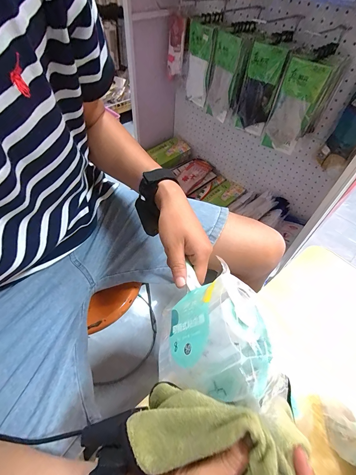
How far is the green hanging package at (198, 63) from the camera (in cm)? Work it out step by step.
Endpoints: (203, 23), (197, 105)
Physical size ≈ 29.2 cm
Size in pixels = √((203 − 197)² + (105 − 23)²) = 82 px
Focal length ≈ 240 px
Distance = focal length × physical size / size in pixels = 240 × 29.2 / 82 = 85.5 cm
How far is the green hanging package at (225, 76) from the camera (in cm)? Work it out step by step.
Endpoints: (230, 33), (216, 118)
Physical size ≈ 28.8 cm
Size in pixels = √((230 − 216)² + (118 − 33)²) = 86 px
Distance = focal length × physical size / size in pixels = 240 × 28.8 / 86 = 80.4 cm
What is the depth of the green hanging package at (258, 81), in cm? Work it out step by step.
Endpoints: (272, 43), (245, 131)
Physical size ≈ 27.8 cm
Size in pixels = √((272 − 245)² + (131 − 43)²) = 92 px
Distance = focal length × physical size / size in pixels = 240 × 27.8 / 92 = 72.5 cm
